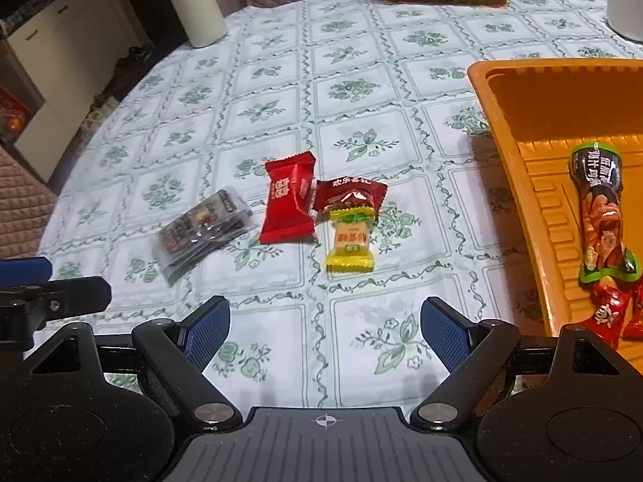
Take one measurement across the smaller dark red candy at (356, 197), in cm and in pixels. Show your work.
Actual size ≈ 5.2 cm
Endpoints: (313, 196), (384, 198)
Apparent size = √((384 - 313)² + (198 - 196)²) = 71 px
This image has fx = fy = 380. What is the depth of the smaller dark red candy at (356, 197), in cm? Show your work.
Distance = focal length × actual size / apparent size = 380 × 5.2 / 71 = 27.8 cm
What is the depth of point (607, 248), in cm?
19.2
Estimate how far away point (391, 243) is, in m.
0.259
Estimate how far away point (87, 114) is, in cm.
212.2
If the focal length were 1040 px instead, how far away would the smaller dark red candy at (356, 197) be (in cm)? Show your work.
Distance = focal length × actual size / apparent size = 1040 × 5.2 / 71 = 76.2 cm
